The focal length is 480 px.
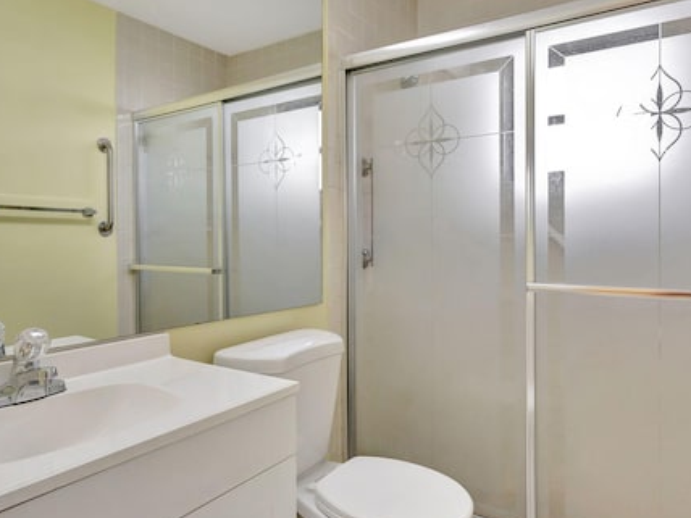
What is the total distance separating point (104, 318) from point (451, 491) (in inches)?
41.1

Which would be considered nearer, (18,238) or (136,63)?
(18,238)

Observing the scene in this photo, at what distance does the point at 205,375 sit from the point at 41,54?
807mm

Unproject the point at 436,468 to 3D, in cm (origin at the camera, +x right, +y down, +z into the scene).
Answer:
(35, 82, 189)

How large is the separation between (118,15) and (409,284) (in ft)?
4.35

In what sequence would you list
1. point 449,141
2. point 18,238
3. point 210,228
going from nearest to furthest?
point 18,238, point 210,228, point 449,141

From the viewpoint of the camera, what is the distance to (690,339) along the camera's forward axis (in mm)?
1443

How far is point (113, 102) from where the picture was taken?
1.17m

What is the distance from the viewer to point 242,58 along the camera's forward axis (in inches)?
60.3

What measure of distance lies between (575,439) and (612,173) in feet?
2.90

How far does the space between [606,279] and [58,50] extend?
166 centimetres

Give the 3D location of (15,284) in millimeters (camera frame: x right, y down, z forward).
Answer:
(-702, 53, 1005)

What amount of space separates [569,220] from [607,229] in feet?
0.38

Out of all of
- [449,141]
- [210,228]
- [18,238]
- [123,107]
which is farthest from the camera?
[449,141]

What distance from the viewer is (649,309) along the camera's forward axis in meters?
1.49

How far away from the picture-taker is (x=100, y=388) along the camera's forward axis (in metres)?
1.03

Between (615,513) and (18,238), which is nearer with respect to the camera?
(18,238)

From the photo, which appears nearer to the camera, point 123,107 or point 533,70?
point 123,107

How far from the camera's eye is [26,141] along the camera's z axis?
101cm

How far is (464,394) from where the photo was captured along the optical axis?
1.82 m

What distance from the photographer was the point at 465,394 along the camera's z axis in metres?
1.82

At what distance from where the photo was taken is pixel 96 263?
1.15 meters

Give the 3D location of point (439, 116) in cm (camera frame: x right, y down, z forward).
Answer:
(36, -55, 182)
